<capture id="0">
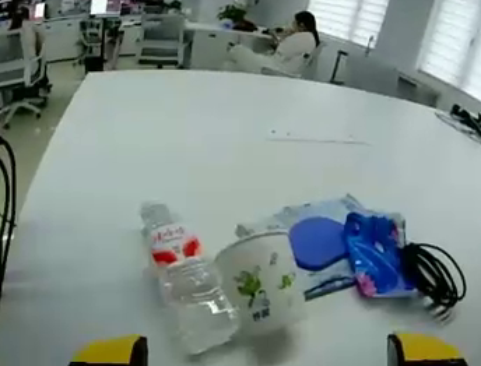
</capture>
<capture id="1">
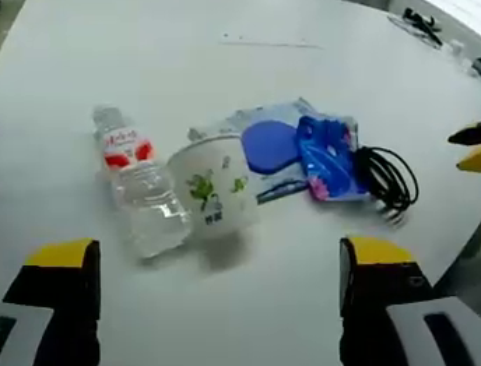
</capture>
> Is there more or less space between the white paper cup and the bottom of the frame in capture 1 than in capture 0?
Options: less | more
more
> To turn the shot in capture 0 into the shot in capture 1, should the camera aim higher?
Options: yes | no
no
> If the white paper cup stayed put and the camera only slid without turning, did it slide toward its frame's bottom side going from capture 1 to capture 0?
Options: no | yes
no
